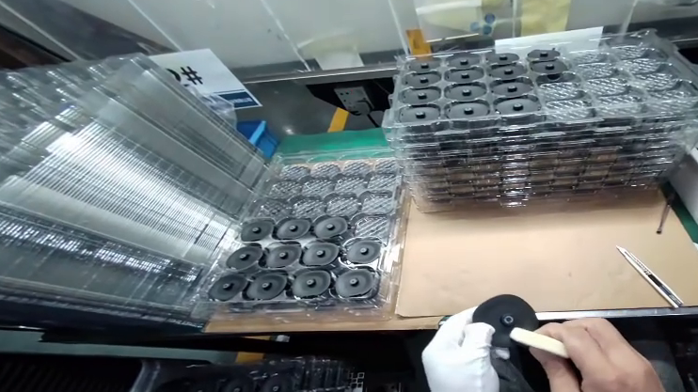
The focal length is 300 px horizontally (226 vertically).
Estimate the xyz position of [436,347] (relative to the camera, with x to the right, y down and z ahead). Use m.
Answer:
(0.067, 0.176, 0.237)

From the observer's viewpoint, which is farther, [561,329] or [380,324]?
[380,324]

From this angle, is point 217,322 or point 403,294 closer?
point 403,294

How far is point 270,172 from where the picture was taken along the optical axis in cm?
82.4

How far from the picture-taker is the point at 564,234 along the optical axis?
44.9cm

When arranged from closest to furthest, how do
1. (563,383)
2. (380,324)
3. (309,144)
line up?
(563,383)
(380,324)
(309,144)

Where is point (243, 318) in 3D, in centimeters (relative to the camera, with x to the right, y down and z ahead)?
(-17.3, 27.2, 56.9)

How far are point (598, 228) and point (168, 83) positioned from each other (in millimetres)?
785

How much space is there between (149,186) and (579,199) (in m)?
0.72

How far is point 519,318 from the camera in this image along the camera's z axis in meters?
0.23

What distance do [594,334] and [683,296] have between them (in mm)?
324

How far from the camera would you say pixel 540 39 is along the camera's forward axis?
1.866 feet

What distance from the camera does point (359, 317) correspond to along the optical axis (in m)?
0.49

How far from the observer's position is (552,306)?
36.3cm

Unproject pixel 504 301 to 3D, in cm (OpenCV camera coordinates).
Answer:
(13.5, 12.7, 24.0)

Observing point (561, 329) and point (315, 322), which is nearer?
point (561, 329)

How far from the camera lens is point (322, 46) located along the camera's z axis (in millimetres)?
758

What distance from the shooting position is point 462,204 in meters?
0.59

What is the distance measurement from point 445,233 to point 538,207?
20.0cm

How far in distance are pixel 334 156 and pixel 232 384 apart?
0.64 metres

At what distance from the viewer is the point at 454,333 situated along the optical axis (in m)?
0.24

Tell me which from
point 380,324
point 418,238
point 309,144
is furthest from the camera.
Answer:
point 309,144

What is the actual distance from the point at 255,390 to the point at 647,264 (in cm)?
75.5
